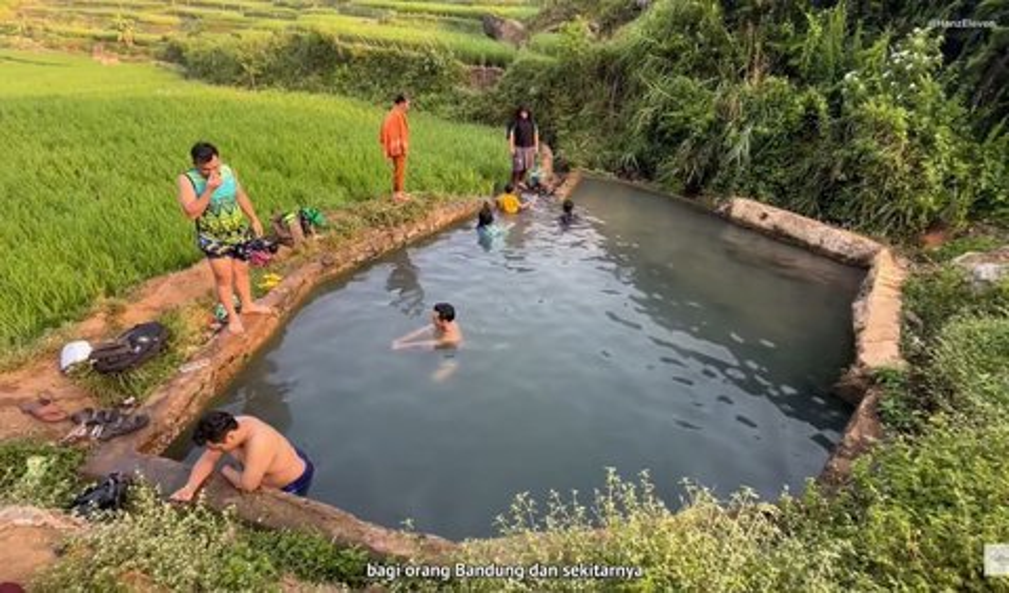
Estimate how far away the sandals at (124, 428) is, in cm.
489.6
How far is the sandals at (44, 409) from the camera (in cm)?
502.9
